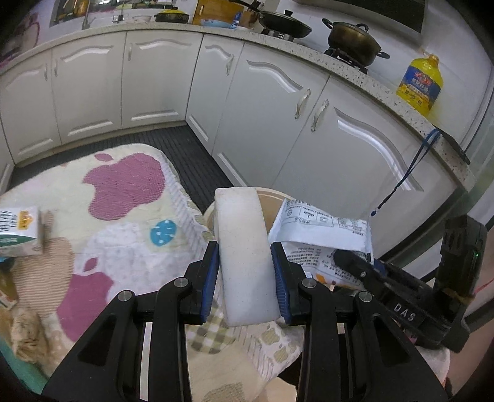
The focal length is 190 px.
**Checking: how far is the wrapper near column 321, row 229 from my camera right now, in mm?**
about 177 millimetres

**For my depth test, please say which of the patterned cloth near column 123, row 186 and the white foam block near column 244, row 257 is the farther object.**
the patterned cloth

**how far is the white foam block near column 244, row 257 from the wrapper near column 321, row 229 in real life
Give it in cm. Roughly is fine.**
about 10 centimetres

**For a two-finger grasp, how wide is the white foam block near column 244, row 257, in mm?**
about 30 millimetres

